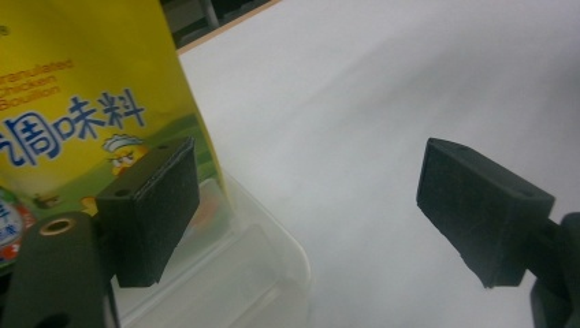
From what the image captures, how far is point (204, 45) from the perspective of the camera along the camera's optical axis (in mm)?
472

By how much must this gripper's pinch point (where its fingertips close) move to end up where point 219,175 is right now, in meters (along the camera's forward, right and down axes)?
(0.076, -0.048, 0.012)

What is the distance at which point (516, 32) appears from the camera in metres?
0.349

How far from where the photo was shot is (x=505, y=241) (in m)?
0.070

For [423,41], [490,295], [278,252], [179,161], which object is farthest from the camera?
[423,41]

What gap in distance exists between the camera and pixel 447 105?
10.90 inches

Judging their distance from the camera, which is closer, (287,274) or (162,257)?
(162,257)

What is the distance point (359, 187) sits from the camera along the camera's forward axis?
0.753 feet

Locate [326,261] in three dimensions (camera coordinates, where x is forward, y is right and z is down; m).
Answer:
(0.194, 0.023, 0.064)

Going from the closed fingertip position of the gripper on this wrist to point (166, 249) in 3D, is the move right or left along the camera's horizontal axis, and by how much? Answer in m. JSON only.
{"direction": "left", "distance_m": 0.038}

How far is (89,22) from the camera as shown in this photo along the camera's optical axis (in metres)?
0.113

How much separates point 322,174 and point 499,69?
225 millimetres

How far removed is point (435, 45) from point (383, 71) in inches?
3.22

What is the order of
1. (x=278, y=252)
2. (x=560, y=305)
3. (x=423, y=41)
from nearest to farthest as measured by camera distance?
1. (x=560, y=305)
2. (x=278, y=252)
3. (x=423, y=41)

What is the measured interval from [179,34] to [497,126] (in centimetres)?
213.3

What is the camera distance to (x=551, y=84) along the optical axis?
0.274 m

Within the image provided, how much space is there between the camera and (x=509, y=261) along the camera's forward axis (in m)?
0.072

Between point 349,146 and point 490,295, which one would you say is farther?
point 349,146

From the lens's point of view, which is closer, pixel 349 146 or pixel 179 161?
pixel 179 161

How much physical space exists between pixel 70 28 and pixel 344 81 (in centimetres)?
26.7

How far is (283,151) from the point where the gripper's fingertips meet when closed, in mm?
164

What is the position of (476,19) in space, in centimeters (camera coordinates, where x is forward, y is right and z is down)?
(38.6, 24.5, -19.0)

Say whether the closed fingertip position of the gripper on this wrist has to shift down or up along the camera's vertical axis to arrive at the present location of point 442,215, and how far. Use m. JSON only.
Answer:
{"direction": "down", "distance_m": 0.020}

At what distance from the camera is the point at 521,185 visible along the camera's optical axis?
7.1cm

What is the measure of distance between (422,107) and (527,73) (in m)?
0.116

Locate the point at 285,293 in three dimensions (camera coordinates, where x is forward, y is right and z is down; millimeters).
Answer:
(184, -3, 80)

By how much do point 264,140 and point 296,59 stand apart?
0.508 feet
